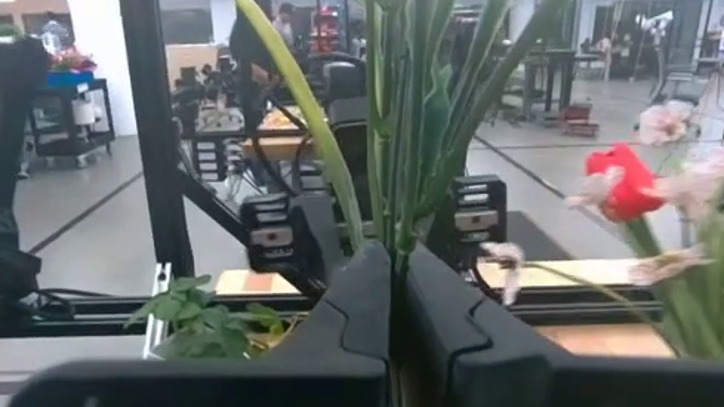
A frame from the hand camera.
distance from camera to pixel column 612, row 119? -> 4.72 m
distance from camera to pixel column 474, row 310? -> 0.07 m
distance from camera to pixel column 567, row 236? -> 3.02 m
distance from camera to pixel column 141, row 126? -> 0.56 m
